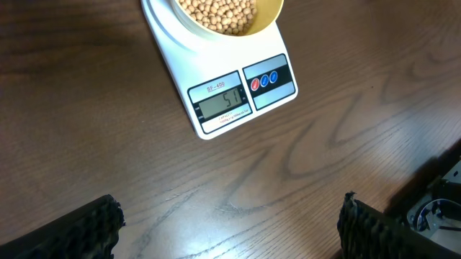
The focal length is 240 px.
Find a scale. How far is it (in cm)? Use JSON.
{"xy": [233, 75], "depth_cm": 27.6}
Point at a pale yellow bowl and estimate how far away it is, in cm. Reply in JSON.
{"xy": [271, 14], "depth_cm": 24.2}
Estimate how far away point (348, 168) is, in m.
0.367
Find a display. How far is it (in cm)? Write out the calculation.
Position in the image: (227, 99)
Edges: (201, 111), (239, 94)
Size in pixels = √((239 - 201)² + (111 - 94)²) = 42 px
Actual size ≈ 5.0 cm
Depth = focal length · actual size / size in pixels = 240 · 5.0 / 42 = 28.6 cm
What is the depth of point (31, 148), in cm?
21.7
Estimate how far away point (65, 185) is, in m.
0.226
